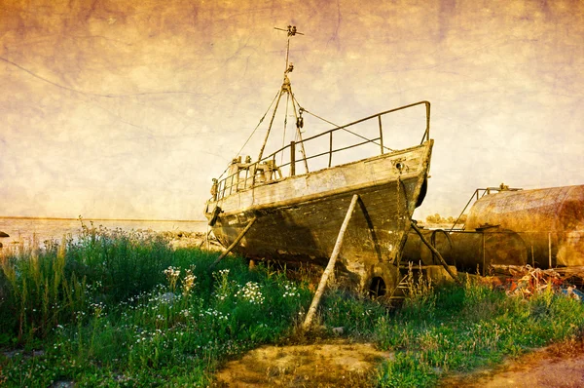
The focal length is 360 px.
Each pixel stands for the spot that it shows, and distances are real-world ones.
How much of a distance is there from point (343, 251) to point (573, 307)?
14.1 ft

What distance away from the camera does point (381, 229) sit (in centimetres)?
773

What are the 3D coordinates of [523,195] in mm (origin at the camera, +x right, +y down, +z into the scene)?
(7948, 50, 12445)

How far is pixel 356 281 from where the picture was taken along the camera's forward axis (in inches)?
317

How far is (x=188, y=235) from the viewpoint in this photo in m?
39.8

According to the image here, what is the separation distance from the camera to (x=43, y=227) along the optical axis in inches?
2518

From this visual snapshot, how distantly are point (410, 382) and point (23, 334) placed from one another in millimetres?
4835

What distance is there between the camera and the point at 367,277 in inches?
308

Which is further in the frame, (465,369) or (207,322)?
(207,322)

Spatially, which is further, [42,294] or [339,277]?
[339,277]

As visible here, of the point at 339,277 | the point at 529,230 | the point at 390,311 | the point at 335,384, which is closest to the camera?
the point at 335,384

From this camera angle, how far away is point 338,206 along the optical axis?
26.5ft

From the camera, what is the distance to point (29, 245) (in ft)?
20.3

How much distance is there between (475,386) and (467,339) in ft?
4.57

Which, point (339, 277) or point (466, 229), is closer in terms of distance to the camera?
point (339, 277)

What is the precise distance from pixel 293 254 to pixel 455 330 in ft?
15.8

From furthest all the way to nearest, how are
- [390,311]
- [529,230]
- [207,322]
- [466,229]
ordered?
[466,229] > [529,230] > [390,311] > [207,322]

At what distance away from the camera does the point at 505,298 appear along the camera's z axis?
6.90m

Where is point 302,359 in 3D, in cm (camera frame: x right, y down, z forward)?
(13, 204, 447)

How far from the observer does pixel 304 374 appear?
403 cm

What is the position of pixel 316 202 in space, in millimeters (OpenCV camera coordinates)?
(575, 192, 8391)

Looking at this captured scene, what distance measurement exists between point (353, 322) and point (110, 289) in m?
4.41

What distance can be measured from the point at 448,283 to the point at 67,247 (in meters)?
9.00
